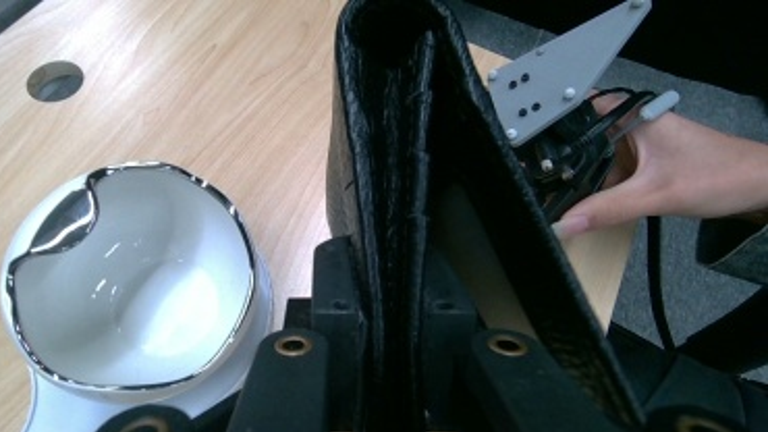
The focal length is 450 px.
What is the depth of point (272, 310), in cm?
32.2
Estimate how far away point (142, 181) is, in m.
0.261
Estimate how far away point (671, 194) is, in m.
0.278
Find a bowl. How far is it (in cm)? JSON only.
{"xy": [135, 295], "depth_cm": 31.0}
